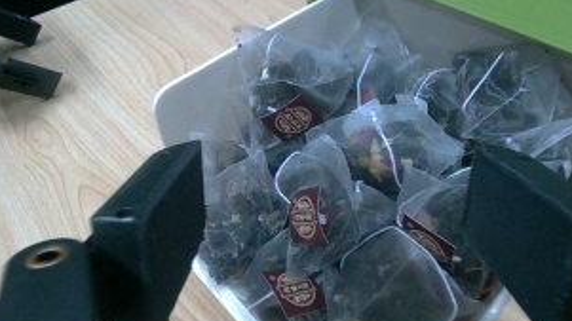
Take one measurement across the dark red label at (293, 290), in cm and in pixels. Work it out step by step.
Physical size ≈ 1.5 cm
Endpoints: (277, 299), (315, 280)
Size in pixels = √((315 − 277)² + (299 − 280)²) = 42 px
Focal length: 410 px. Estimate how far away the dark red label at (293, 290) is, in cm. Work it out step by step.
Depth = focal length × physical size / size in pixels = 410 × 1.5 / 42 = 14.6 cm
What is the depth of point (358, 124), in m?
0.167
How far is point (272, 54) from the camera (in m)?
0.160
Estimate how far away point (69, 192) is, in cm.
27.2
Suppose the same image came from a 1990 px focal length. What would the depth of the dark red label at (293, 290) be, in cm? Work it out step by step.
Depth = focal length × physical size / size in pixels = 1990 × 1.5 / 42 = 71.1 cm
